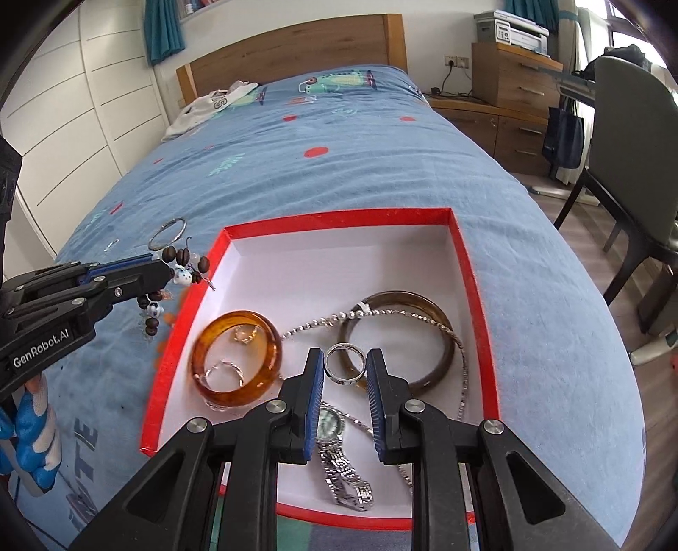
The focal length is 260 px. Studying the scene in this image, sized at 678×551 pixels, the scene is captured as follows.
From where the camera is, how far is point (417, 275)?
198 mm

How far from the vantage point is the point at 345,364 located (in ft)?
0.532

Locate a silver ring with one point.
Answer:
(345, 363)

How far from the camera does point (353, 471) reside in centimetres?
12.0

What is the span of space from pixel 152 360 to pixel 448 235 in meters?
0.273

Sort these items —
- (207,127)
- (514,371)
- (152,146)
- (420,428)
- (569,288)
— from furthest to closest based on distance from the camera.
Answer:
(152,146) → (207,127) → (569,288) → (514,371) → (420,428)

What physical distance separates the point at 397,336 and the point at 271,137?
584 millimetres

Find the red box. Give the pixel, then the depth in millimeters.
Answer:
[464,271], 158 millimeters

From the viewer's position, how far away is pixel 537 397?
0.402 feet

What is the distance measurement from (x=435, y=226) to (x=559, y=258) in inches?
5.74

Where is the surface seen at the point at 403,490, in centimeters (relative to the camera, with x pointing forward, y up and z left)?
(10.9, -11.0, -3.2)

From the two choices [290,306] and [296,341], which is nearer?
[296,341]

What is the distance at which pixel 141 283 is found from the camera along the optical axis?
0.367 feet

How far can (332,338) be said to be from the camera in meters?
0.179

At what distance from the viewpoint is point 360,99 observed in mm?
779

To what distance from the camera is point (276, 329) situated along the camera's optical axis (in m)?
0.191

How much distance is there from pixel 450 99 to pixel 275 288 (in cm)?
153.8

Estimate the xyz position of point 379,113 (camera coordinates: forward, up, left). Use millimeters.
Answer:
(602, 487, -97)
